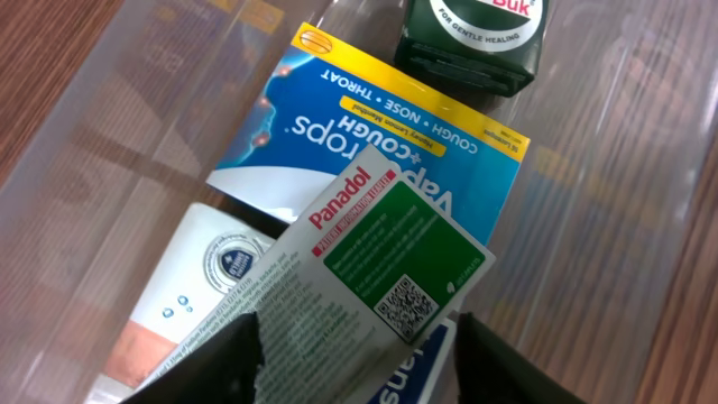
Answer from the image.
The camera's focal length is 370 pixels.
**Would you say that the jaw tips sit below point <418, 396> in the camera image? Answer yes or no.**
No.

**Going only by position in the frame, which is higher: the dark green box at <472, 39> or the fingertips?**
The dark green box at <472, 39>.

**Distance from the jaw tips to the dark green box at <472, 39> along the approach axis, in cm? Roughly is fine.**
10

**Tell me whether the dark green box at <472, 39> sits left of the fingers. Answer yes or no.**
No.

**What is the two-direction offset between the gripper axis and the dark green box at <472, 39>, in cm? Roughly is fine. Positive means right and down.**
5, -7

